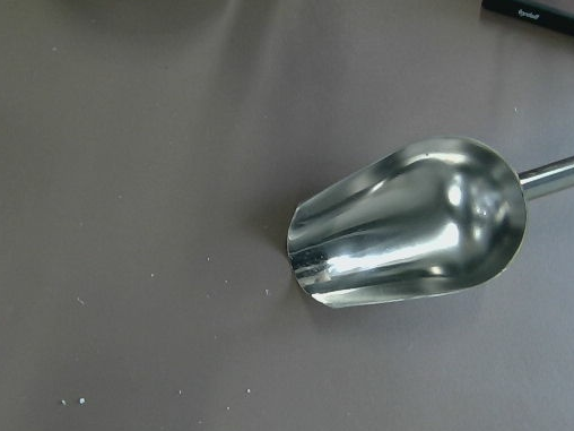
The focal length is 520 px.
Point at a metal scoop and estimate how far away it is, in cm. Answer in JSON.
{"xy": [427, 221], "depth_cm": 33.4}
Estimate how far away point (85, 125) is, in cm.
35.4
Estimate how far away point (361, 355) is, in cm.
34.1
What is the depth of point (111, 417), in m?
0.321
